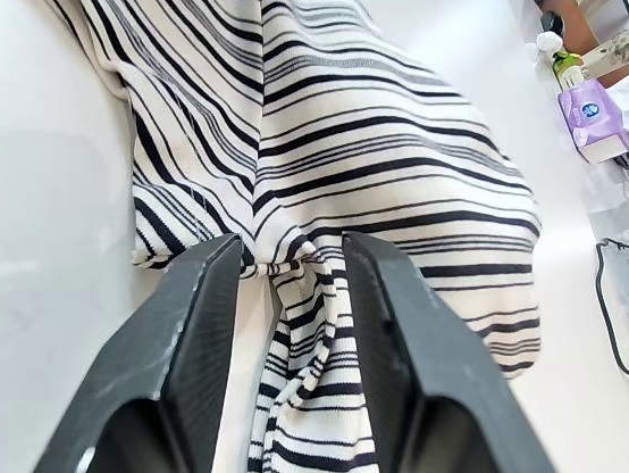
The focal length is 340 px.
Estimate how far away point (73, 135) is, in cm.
11.4
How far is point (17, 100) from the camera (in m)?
0.11
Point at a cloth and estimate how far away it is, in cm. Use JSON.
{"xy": [290, 131], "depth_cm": 15.1}
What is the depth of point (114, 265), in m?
0.11
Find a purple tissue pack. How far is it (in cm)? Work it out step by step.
Pixel: (592, 115)
Endpoints: (580, 84), (609, 157)
Span in the image = √((609 − 580)² + (157 − 84)²) = 79 px
Actual span ≈ 14.3 cm
Distance from the camera = focal length × actual span ÷ span in the image = 340 × 14.3 ÷ 79 = 61.5 cm
